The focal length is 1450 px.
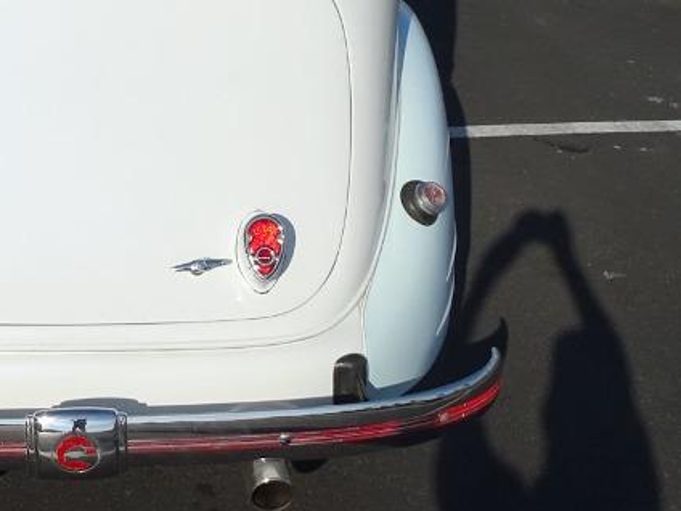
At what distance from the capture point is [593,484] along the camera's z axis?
4294mm

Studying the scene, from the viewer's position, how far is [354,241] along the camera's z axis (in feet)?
12.1

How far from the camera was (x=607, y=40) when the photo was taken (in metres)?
7.48

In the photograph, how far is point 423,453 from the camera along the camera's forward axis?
14.2ft

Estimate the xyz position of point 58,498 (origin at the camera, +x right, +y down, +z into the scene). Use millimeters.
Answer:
(-781, 677, 4007)

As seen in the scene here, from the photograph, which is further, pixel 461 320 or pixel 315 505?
pixel 461 320

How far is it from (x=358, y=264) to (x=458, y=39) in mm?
3909

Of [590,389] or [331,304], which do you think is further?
[590,389]

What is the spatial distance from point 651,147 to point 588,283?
1.27 m

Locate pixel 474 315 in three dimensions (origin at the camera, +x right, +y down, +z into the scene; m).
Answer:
(0.44, 0.20, 5.02)

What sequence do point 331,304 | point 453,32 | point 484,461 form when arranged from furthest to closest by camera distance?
point 453,32 > point 484,461 > point 331,304

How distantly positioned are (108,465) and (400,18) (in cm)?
202

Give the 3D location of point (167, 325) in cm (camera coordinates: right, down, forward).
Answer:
(-42, 17, 351)

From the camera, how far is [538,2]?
7982 millimetres

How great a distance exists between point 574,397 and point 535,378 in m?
0.13

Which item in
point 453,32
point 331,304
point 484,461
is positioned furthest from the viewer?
point 453,32

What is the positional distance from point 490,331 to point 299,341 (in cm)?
146

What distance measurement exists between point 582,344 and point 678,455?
0.59 m

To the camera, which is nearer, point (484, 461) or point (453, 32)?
point (484, 461)

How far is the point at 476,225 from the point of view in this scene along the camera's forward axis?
18.3ft

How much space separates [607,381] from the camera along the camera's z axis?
4.76 meters

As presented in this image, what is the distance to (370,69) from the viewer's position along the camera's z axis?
12.2ft

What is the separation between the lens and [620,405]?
4.65 metres
